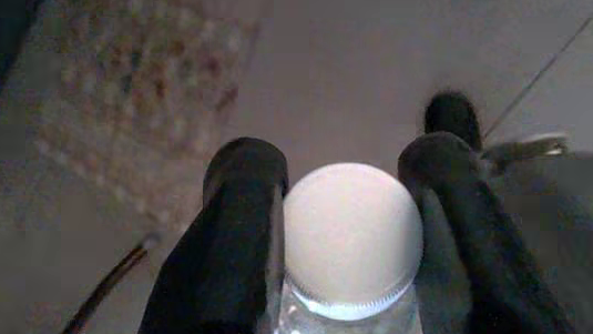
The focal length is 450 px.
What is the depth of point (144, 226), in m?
0.79
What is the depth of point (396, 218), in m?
0.08
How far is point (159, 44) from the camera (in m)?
0.75
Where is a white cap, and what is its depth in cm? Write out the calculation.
Position in the image: (351, 219)
Edge pixels: (353, 163), (353, 320)
Apparent size = 320 - 163 = 157 px
True size ≈ 2.9 cm
Distance from the camera = focal length · true size / apparent size = 450 · 2.9 / 157 = 8.3 cm
